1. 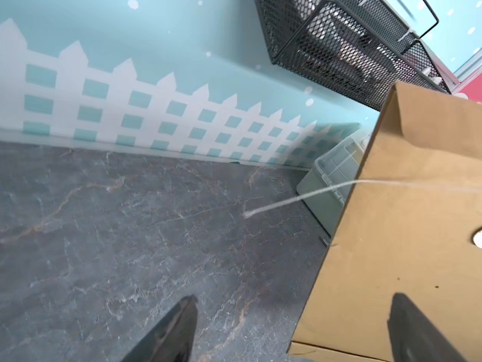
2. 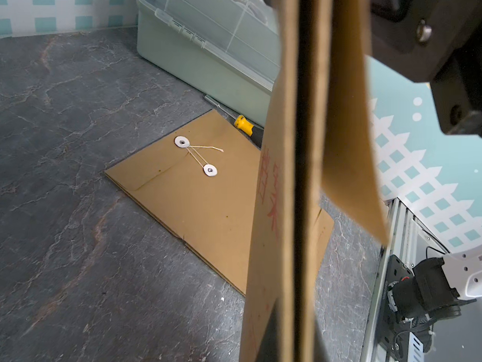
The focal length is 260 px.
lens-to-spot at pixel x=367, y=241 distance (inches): 22
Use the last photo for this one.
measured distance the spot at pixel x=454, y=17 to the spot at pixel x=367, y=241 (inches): 22
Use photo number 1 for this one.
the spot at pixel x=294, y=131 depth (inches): 26
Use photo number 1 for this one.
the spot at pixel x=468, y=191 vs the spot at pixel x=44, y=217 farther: spot at pixel x=44, y=217
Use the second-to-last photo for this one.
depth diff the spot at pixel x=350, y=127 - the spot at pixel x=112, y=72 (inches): 11
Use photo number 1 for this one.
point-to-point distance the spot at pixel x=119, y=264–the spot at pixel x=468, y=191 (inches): 17
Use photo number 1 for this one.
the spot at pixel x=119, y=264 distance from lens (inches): 16
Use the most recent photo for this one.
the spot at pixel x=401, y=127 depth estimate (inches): 24
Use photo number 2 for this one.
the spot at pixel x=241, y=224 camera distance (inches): 17
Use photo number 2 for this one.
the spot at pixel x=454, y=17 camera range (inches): 3
